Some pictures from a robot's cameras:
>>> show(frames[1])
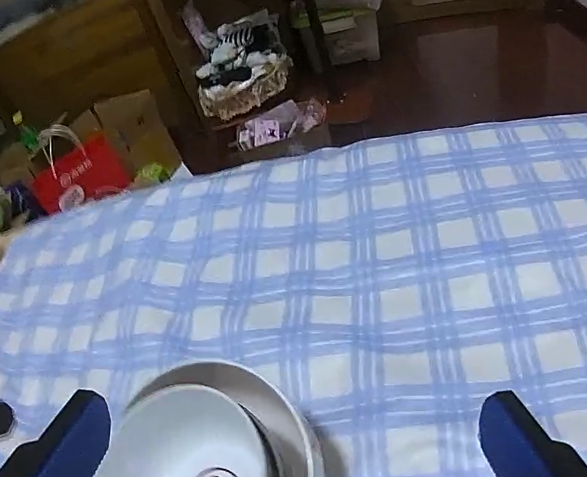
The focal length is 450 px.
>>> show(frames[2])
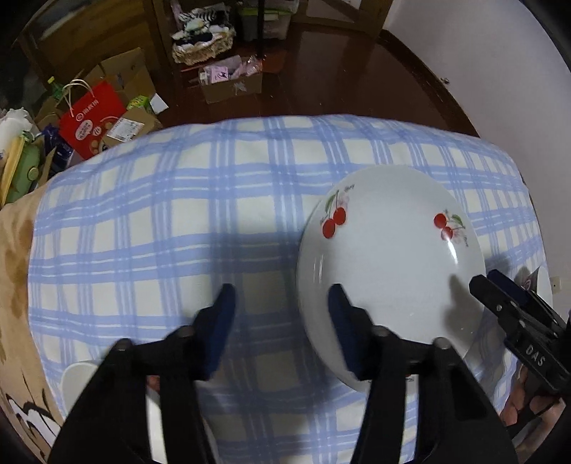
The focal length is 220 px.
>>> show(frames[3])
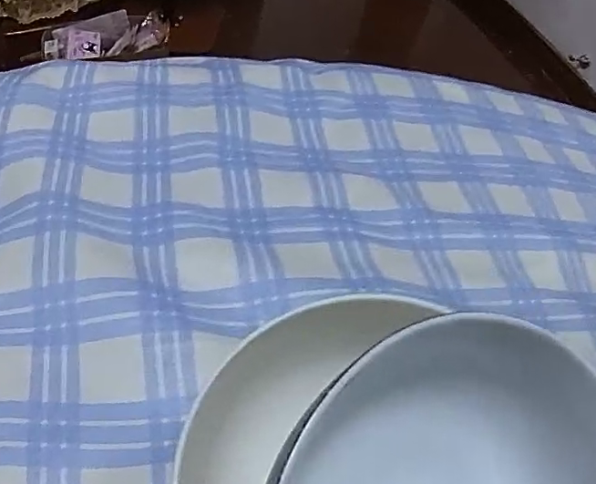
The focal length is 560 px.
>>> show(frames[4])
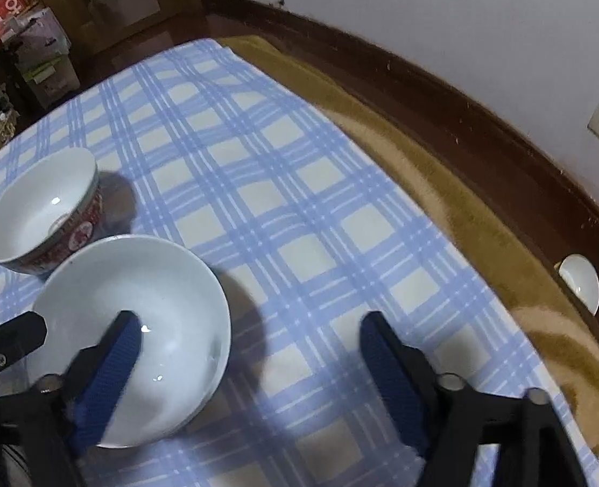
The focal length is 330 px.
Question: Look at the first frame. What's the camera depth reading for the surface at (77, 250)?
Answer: 49 centimetres

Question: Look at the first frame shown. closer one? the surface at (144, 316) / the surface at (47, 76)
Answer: The surface at (144, 316)

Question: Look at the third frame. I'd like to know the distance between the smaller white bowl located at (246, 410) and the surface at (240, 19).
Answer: 140 centimetres

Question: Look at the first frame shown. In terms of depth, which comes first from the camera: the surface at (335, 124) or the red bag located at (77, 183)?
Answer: The red bag located at (77, 183)

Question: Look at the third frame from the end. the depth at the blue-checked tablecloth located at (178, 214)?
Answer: 15 centimetres

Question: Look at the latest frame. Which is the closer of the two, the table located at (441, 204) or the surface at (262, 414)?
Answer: The surface at (262, 414)

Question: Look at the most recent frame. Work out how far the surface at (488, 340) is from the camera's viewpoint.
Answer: 18 centimetres

